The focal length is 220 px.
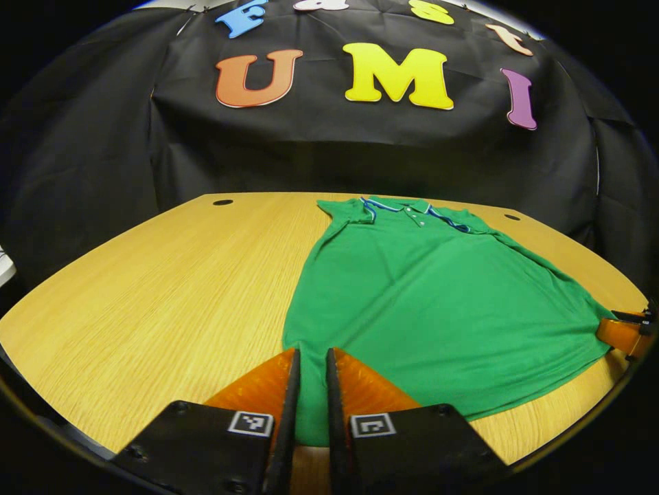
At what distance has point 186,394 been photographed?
3.77 inches

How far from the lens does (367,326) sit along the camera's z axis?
175 millimetres

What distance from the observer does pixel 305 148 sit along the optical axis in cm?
61.8

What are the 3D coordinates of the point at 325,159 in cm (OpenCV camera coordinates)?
(-0.9, -31.0, 63.6)

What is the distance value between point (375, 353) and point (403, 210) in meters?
0.392

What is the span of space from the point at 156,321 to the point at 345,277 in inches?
8.18

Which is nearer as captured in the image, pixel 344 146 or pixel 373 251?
pixel 373 251

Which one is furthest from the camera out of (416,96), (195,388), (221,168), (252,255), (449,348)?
(221,168)

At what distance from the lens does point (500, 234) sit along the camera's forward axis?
0.338 metres

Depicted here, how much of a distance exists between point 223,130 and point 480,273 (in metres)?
0.796

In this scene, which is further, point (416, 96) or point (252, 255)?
point (416, 96)

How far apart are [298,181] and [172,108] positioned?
23.87 inches

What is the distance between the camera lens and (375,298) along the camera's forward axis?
0.210 metres

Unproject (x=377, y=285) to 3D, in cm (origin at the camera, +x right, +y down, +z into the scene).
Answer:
(5.2, 4.6, 22.8)

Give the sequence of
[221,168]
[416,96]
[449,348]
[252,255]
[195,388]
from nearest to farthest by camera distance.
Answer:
[195,388] → [449,348] → [252,255] → [416,96] → [221,168]

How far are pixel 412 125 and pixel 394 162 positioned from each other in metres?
0.159

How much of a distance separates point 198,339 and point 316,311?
0.362ft

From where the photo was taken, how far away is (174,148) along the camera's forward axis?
0.568 m

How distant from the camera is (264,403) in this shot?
0.070 meters

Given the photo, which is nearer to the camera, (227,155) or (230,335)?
(230,335)

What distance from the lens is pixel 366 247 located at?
0.307 meters

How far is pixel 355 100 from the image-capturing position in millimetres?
547

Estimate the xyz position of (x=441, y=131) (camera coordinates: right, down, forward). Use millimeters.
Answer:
(360, -417, 544)
